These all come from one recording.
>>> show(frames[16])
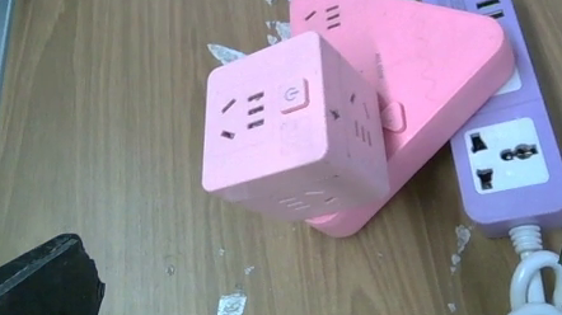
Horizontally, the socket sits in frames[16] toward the right.
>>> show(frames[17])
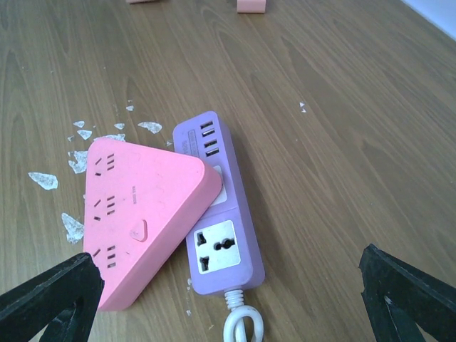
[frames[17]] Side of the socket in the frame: left.
